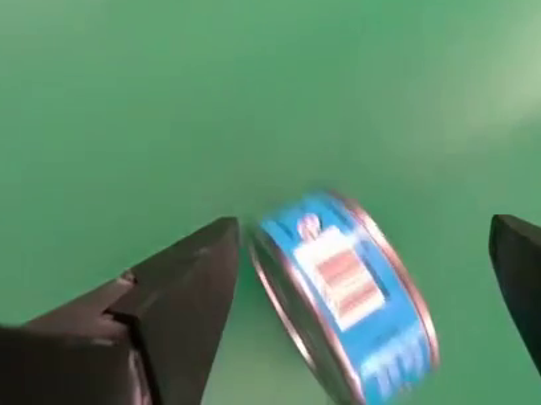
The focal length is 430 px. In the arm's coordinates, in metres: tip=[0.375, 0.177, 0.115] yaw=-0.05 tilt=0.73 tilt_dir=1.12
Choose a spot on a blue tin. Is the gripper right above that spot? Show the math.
Blue tin: at (345, 293)
Where the gripper would land: (318, 251)
Offset right in the picture ≈ 0.008 m
Offset up in the picture ≈ -0.014 m
Picture right, in the arm's axes = (cos(yaw), sin(yaw)) = (cos(-0.05), sin(-0.05)) = (0.999, -0.050)
Picture up, in the arm's axes = (-sin(yaw), cos(yaw)) = (0.050, 0.999)
Move = offset right * picture right + offset up * picture up = 0.008 * (0.999, -0.050) + (-0.014) * (0.050, 0.999) = (0.007, -0.014) m
Goal = tip + move = (0.375, 0.177) + (0.007, -0.014) = (0.382, 0.163) m
Length of the move = sqrt(0.007^2 + (-0.014)^2) = 0.016 m
Lined up (within 0.02 m)? 0.016 < 0.02, so yes
